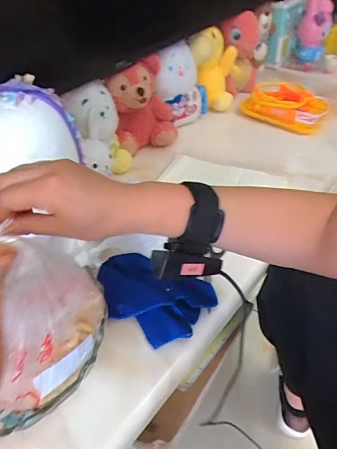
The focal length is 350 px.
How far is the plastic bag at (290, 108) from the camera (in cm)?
92.8
